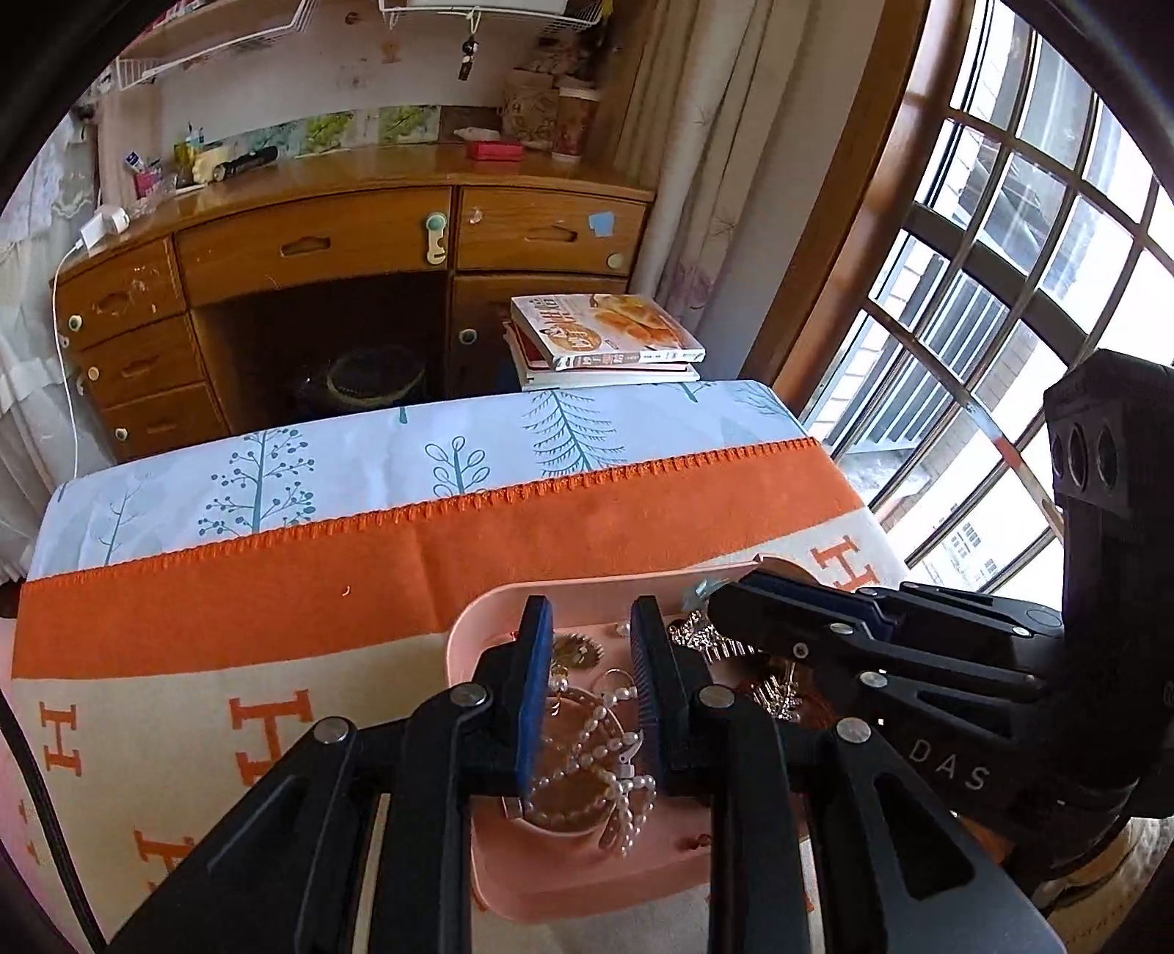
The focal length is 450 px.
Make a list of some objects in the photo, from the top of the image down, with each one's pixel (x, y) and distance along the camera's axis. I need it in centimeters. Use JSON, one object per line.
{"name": "red box", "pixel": [478, 150], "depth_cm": 61.8}
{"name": "book", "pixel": [601, 330], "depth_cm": 59.0}
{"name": "book", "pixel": [534, 373], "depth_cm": 56.4}
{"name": "wooden desk", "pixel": [483, 379], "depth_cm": 86.7}
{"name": "trash bin", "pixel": [364, 379], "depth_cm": 92.8}
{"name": "gold brooch", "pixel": [573, 651], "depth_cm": 19.0}
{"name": "silver hair clip", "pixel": [781, 699], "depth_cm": 17.7}
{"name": "pearl bracelet", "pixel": [602, 748], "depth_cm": 15.9}
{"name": "pink plastic tray", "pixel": [522, 872], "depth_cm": 13.2}

